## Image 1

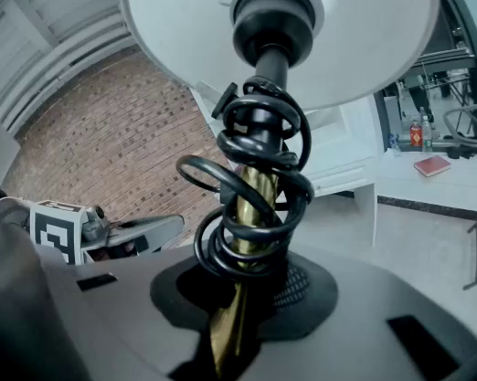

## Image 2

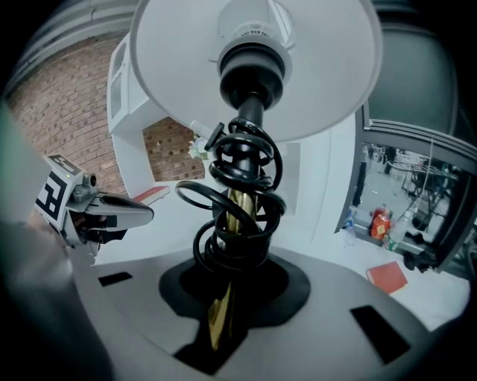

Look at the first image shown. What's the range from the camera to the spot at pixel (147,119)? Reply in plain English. Depth: 42.6 in.
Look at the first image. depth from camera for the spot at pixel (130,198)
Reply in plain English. It's 45.8 in away.
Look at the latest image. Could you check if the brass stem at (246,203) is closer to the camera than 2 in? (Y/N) N
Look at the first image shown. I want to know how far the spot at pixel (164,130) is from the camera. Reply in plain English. I'd estimate 46.0 in.
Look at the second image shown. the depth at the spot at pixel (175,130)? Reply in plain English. 34.0 in or so.
